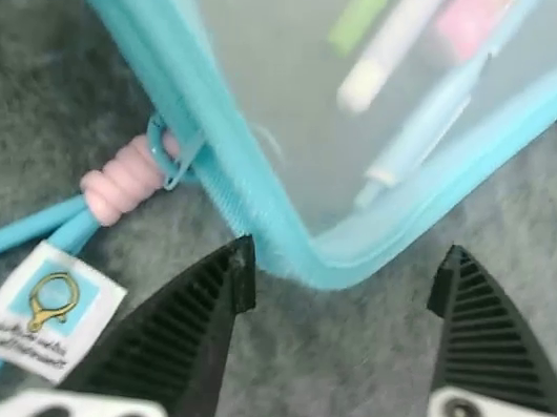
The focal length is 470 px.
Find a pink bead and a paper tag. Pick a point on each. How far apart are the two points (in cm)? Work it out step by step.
Pink bead: pixel (119, 183), depth ≈ 13.8 cm
Paper tag: pixel (42, 309), depth ≈ 13.2 cm
Gap across the image ≈ 4.0 cm
Depth gap = 13.8 - 13.2 = 0.6 cm
Distance = √(gap across the image² + depth gap²) = √(4.0² + 0.6²) = 4.0 cm
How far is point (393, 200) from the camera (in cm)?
17.4
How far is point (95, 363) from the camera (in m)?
0.082
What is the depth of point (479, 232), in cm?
18.6
